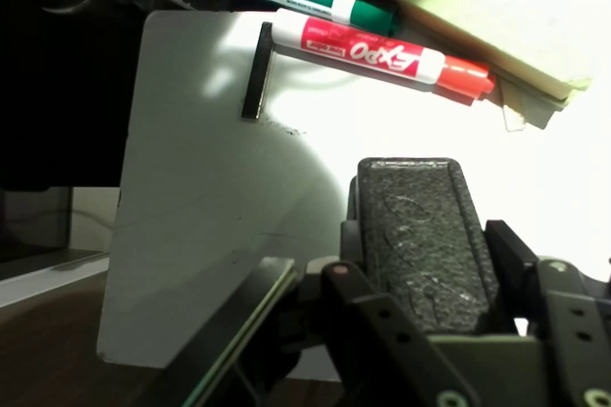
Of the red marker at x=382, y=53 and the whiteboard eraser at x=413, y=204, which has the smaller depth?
whiteboard eraser
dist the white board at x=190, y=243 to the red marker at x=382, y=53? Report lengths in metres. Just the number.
0.145
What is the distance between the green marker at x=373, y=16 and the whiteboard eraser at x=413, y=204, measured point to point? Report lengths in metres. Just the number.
0.108
